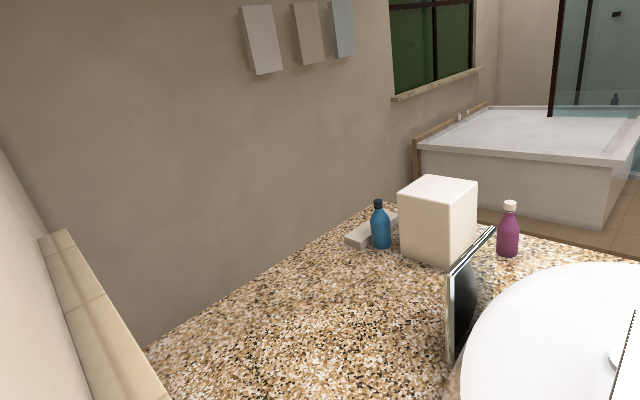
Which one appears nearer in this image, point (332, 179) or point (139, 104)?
point (139, 104)

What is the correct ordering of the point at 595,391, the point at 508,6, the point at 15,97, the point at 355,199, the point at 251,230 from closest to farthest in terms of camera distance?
1. the point at 595,391
2. the point at 15,97
3. the point at 251,230
4. the point at 355,199
5. the point at 508,6

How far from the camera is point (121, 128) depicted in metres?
1.468

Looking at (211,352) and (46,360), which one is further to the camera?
(211,352)

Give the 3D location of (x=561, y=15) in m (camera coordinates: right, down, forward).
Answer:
(1.898, -1.450, 2.663)

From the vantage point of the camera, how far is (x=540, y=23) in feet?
11.568

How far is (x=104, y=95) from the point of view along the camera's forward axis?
4.603 feet

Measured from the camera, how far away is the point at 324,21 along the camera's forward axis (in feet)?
6.931

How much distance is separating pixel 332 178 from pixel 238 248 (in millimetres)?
841

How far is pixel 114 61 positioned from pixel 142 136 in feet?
1.042

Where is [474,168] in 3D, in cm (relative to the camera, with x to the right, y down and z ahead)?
(119.0, -24.3, 260.9)

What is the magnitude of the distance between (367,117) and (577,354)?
2318 millimetres

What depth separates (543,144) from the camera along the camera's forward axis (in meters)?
2.401

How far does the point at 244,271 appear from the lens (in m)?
2.059

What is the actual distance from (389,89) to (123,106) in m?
1.918

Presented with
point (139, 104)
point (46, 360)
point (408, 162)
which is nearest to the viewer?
point (46, 360)

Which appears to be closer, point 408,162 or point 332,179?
point 332,179

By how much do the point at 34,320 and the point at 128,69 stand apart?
5.072 feet

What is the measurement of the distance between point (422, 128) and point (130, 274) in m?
2.596

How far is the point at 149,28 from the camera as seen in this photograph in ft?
4.817

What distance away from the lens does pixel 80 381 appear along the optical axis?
233 mm

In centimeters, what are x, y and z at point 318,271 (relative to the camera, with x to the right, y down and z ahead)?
(-0.4, 17.5, 82.7)

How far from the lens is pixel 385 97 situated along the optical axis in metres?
2.669
